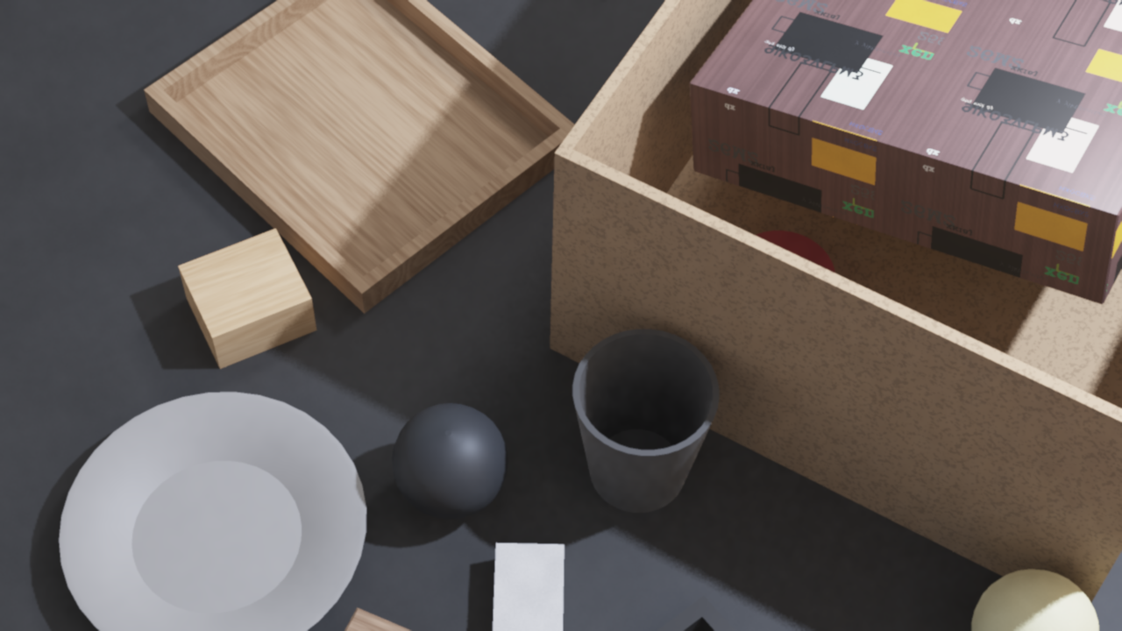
(1) Tell me the distance between the camera and the plate at pixel (213, 520). A rough figure will do.
Solution: 0.99m
(2) Check whether the distance from the camera to the cup at pixel (643, 412) is below 2m.
Solution: yep
(3) Depth check: which is nearer the camera, the spot at (741, 381) or the spot at (455, 24)?
Solution: the spot at (741, 381)
